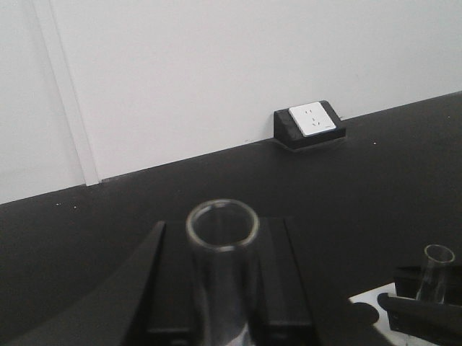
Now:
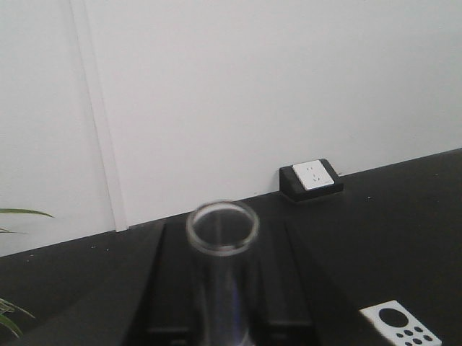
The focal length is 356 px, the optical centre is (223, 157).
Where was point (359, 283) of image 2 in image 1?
[369, 243]
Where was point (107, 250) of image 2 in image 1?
[75, 208]
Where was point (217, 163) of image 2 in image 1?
[202, 106]
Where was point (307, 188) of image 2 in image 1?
[305, 134]
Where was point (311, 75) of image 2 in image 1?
out of view
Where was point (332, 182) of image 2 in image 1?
[334, 126]
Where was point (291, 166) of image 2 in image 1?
[287, 109]
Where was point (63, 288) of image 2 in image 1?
[20, 254]
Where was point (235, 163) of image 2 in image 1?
[223, 106]
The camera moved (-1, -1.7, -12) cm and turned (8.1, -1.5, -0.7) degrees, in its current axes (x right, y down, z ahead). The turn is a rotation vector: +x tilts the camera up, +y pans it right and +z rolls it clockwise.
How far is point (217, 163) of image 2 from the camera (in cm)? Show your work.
In image 1: (202, 106)
Lens distortion: small
With the camera's turn undone = (202, 106) rotated by (-8.1, 1.5, 0.7) degrees = (212, 157)
Disparity in y = 157 - 163 = -6 px, too small to triangulate
Depth by eye ≈ 90.4 cm
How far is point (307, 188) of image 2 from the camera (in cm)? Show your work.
In image 1: (305, 134)
Lens distortion: small
With the camera's turn undone = (305, 134) rotated by (-8.1, 1.5, 0.7) degrees = (315, 186)
Disparity in x = 315 - 307 = 8 px, too small to triangulate
Depth by eye ≈ 92.2 cm
